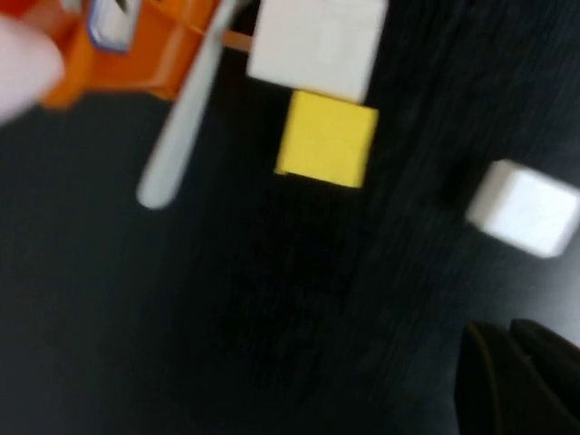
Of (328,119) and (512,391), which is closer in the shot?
(512,391)

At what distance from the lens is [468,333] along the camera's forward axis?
107 millimetres

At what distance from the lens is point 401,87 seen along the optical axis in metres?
0.268

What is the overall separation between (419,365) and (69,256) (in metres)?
0.198

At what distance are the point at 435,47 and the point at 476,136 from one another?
0.047 metres

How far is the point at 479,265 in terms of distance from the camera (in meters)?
0.283

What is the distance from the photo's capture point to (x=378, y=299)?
29.0 cm

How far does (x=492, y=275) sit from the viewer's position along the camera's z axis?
0.284 meters

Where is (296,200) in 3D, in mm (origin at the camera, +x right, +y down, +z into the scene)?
(5, -12, 283)

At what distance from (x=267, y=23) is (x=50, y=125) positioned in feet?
0.414

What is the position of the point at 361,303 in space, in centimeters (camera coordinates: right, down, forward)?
(4.0, 4.2, 29.2)

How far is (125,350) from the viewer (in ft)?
1.006

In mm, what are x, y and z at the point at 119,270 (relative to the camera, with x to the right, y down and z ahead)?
(-90, 25, 297)

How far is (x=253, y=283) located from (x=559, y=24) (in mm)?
195

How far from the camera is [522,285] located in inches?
11.18

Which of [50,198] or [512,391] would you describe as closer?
[512,391]

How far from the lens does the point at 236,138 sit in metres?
0.279

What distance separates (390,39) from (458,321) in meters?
0.148

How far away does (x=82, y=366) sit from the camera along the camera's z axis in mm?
311

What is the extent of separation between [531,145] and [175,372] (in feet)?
0.728
